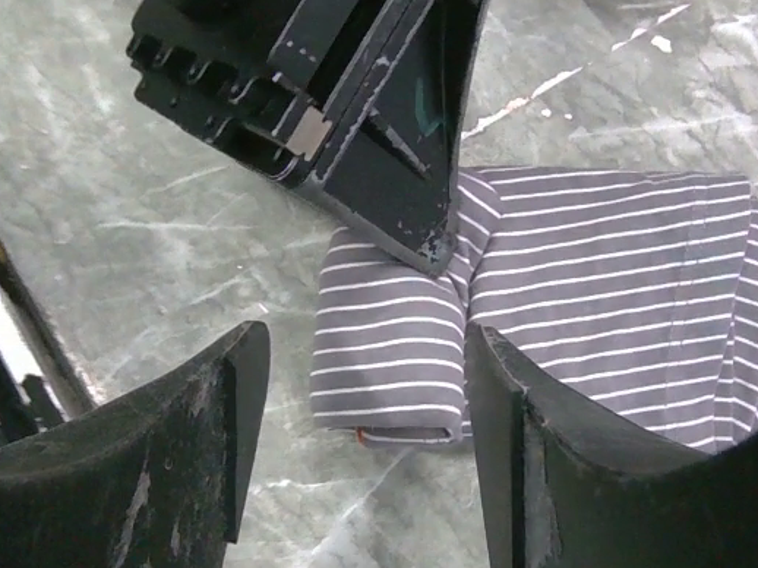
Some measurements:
**Question:** Checking: how far is the striped cloth near (629, 270) from my camera right now?
A. 67.5 centimeters
B. 23.1 centimeters
C. 39.4 centimeters
**Answer:** B.

**Question:** is the striped cloth near (629, 270) left of the jaws
A. No
B. Yes
**Answer:** A.

